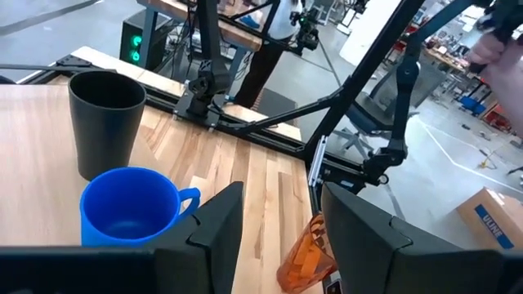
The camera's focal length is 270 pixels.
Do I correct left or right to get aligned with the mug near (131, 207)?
Left, judging by the image.

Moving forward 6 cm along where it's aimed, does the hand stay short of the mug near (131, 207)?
yes

